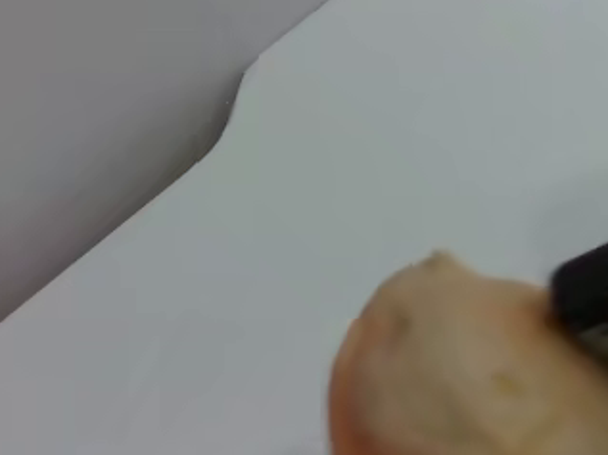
The range from the camera to the point at (x=470, y=8) is 493 millimetres.
The range from the camera to the point at (x=211, y=392) is 387 millimetres.
The range from the camera to the point at (x=81, y=396) is 391 millimetres.
